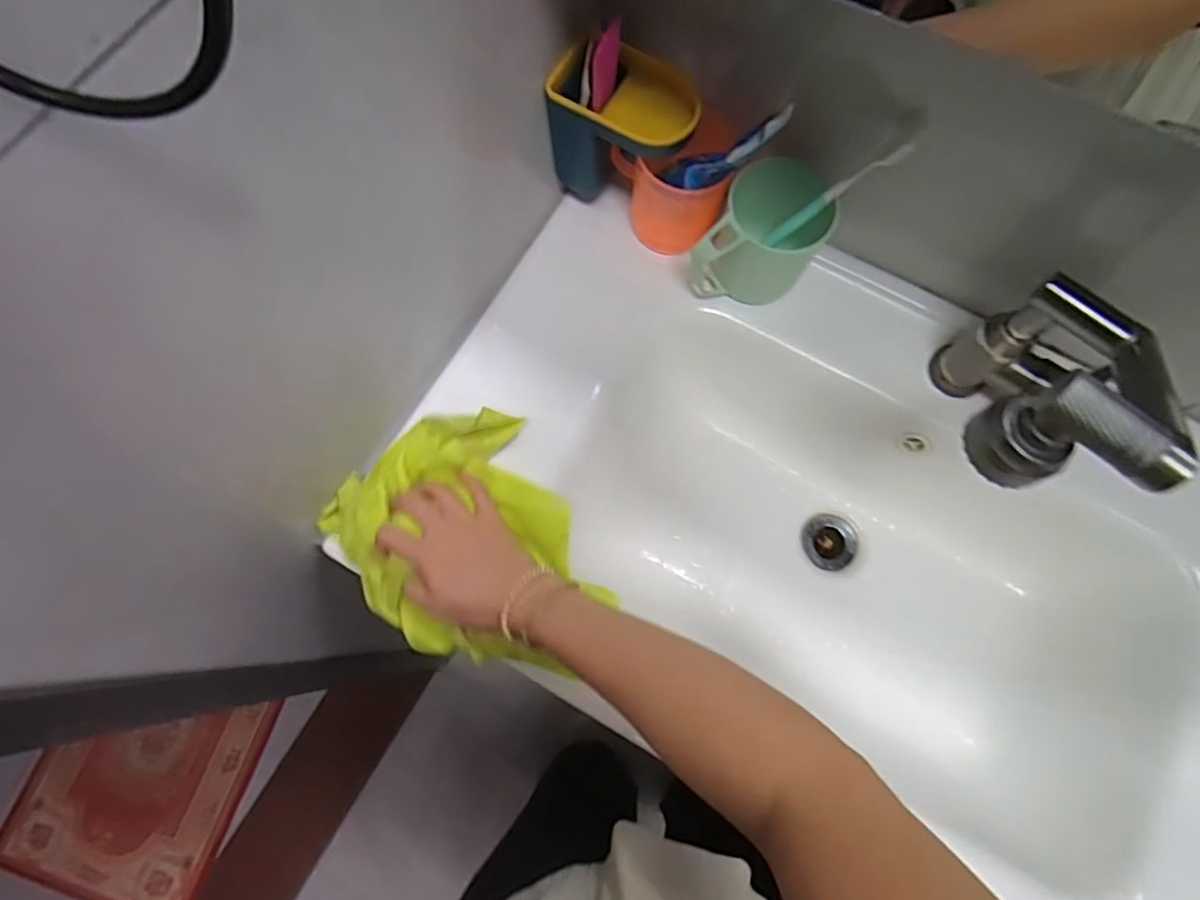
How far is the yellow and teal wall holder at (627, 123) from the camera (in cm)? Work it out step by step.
Edge pixels: (586, 43), (588, 202)
Real size ≈ 13.8 cm
Size in pixels = √((588 − 586)² + (202 − 43)²) = 159 px
Focal length ≈ 610 px
Depth = focal length × real size ÷ size in pixels = 610 × 13.8 ÷ 159 = 52.9 cm
